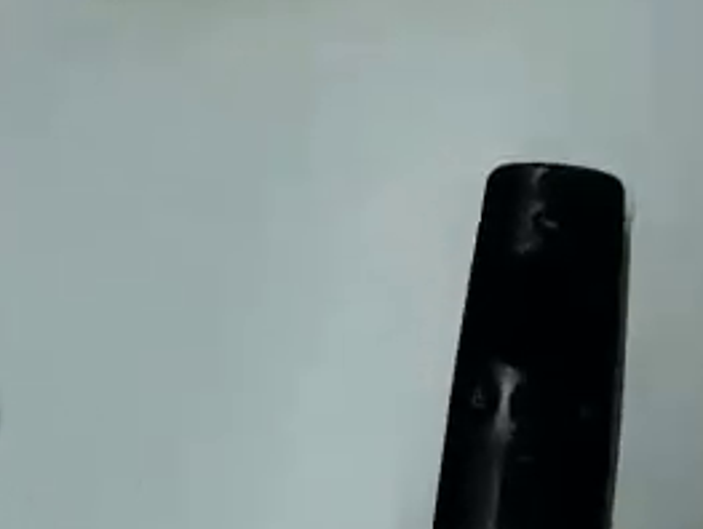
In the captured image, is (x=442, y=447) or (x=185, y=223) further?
(x=185, y=223)

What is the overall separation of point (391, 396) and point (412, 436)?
0.041 feet

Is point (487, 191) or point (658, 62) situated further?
point (658, 62)

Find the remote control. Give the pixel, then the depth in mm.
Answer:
[525,463], 109 mm

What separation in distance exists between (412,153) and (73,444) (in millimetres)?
150

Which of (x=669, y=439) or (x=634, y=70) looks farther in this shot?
(x=634, y=70)

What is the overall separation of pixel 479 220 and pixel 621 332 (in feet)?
0.166

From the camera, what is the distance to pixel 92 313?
19.5 cm

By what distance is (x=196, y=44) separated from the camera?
0.253 meters

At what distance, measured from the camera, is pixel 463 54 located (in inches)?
7.95

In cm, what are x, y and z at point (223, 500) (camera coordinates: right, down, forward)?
(-4.0, 6.4, 15.0)

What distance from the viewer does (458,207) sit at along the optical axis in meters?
0.170

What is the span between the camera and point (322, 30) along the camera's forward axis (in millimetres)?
230

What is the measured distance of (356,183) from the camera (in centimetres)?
18.5

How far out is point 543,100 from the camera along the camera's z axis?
0.183 m

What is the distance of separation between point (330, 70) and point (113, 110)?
110 millimetres

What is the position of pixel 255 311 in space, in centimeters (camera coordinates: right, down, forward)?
(-3.0, 1.3, 17.4)

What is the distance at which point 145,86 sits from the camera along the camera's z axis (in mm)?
249
